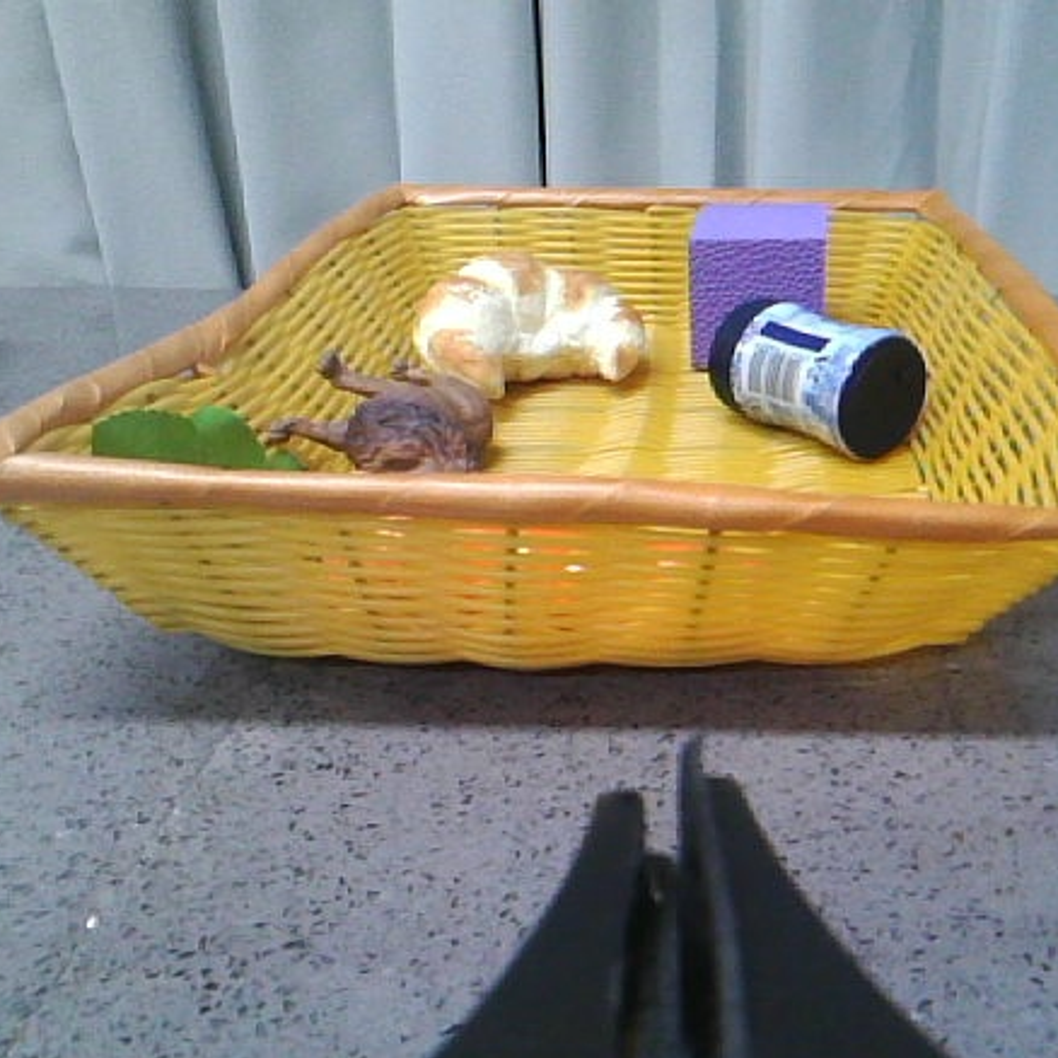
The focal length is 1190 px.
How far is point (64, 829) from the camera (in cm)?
26.2
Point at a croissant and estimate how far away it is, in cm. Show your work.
Pixel: (515, 320)
Edges: (415, 337), (628, 307)
Size in the image = √((628 − 415)² + (337 − 307)²) = 215 px
Physical size ≈ 9.3 cm
Depth = focal length × physical size / size in the image = 1190 × 9.3 / 215 = 51.5 cm
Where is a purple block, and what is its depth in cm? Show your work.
Pixel: (750, 252)
Edges: (692, 285), (824, 285)
Size in the image = 824 − 692 = 132 px
Physical size ≈ 5.8 cm
Depth = focal length × physical size / size in the image = 1190 × 5.8 / 132 = 52.3 cm
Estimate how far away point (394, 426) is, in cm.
38.9
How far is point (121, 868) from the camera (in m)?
0.250
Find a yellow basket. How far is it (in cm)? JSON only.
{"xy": [638, 525], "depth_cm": 25.7}
